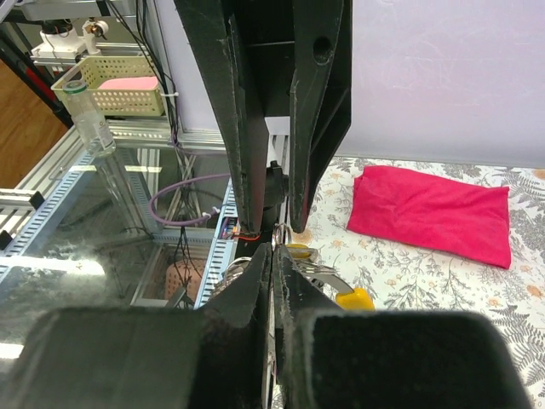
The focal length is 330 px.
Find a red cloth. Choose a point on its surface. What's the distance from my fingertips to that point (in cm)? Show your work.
Where the fingertips would meet: at (273, 250), depth ≈ 14.9 cm
Red cloth: at (413, 208), depth ≈ 65.1 cm
Ahead = object depth - fingertip depth = 65.1 - 14.9 = 50.2 cm
Right of the fingertips ≈ 27.1 cm
Down from the fingertips ≈ -1.9 cm
Straight-line distance = √(ahead² + right² + down²) = √(50.2² + 27.1² + (-1.9)²) = 57.1 cm
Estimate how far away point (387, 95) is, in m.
0.749
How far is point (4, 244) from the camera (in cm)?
60.3
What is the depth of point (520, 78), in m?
0.698
